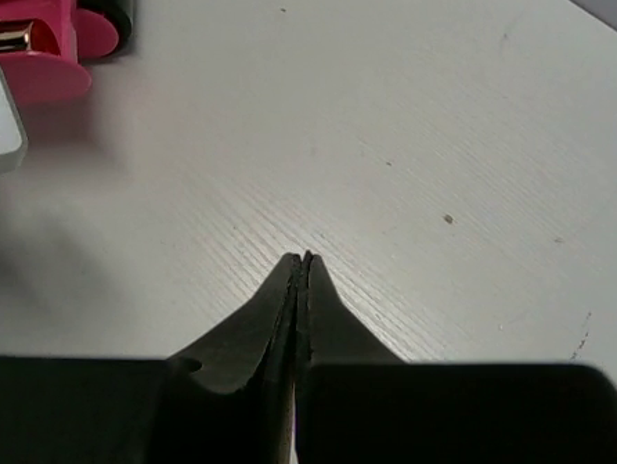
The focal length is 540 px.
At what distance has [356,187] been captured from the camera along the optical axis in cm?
36.5

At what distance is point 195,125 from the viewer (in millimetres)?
382

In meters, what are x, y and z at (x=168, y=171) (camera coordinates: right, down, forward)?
(-0.095, -0.042, 0.370)

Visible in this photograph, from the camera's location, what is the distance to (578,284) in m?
0.341

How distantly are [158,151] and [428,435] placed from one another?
1.207 ft

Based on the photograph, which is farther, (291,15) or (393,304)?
(291,15)

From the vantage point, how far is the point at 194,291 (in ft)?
1.123

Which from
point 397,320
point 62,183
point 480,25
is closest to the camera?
point 397,320

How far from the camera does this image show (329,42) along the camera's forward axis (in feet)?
1.332

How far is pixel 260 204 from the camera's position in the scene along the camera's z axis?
36.2 centimetres

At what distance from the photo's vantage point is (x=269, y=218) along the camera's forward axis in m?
0.358

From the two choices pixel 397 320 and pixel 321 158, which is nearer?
pixel 397 320

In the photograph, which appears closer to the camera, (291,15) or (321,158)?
(321,158)

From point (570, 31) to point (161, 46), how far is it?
12.48 inches

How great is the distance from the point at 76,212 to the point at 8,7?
13.1 centimetres

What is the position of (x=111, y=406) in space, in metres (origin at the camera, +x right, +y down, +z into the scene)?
(-0.012, 0.010, 0.033)

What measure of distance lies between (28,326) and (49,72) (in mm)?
154

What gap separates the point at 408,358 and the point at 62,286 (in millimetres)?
219

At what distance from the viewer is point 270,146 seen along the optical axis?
1.235 ft

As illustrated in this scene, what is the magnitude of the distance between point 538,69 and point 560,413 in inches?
16.51

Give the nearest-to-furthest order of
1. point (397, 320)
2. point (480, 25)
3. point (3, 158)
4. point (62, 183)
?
point (3, 158)
point (397, 320)
point (62, 183)
point (480, 25)

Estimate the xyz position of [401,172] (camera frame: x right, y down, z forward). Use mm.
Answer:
(64, -41, 369)

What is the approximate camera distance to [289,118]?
1.259ft
